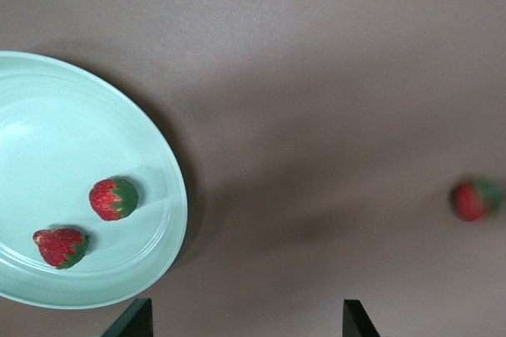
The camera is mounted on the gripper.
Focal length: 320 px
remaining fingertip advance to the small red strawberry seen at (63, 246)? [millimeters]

approximately 77 mm

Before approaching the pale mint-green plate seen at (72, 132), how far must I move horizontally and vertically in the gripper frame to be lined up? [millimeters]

left by 132 mm / up by 93 mm

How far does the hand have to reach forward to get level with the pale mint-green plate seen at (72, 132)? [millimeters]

approximately 76 mm

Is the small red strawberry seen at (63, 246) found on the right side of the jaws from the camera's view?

no

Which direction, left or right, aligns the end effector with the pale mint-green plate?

left

